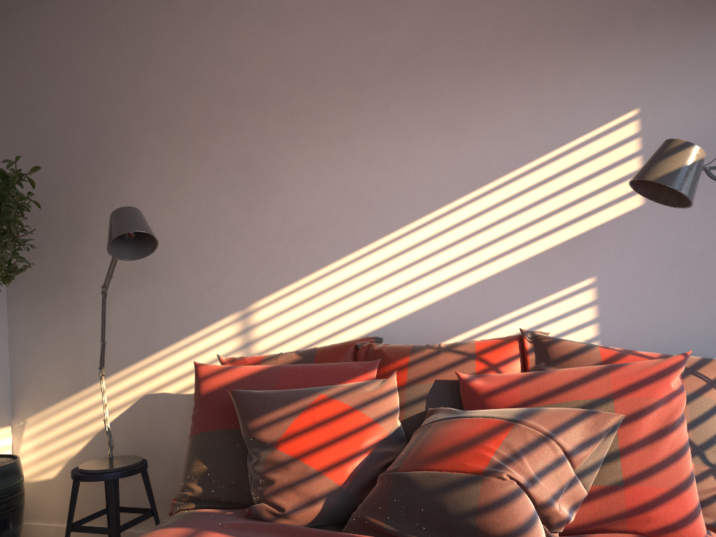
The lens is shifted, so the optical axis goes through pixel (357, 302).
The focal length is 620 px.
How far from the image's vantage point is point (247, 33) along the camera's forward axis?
2.97 m

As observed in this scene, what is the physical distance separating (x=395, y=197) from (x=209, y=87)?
112 centimetres

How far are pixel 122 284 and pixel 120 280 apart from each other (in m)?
0.02

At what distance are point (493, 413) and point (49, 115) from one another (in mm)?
2924

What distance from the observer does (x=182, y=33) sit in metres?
3.09

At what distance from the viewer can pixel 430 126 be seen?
2.68m

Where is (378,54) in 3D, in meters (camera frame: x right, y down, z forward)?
(0.09, -1.10, 2.75)

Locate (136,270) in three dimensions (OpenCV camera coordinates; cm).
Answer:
(-114, -17, 318)

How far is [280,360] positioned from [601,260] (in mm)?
1368

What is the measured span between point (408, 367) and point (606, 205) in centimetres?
101

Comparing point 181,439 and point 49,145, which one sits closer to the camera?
point 181,439

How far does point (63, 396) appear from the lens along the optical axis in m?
3.34

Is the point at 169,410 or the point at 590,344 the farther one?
the point at 169,410

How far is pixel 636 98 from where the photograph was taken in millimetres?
2409

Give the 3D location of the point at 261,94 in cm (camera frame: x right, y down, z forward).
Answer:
(-46, -99, 294)

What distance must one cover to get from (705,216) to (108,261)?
2772 millimetres

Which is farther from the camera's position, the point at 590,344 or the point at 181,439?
the point at 181,439

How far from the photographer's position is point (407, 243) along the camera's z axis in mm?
2711

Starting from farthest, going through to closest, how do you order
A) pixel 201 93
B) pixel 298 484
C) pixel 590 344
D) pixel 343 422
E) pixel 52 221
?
pixel 52 221, pixel 201 93, pixel 590 344, pixel 343 422, pixel 298 484

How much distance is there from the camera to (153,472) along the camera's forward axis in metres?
3.15

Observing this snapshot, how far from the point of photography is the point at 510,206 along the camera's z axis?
2568 mm

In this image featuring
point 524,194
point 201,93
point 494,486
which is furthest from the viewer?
point 201,93

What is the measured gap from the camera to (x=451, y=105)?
2647 mm
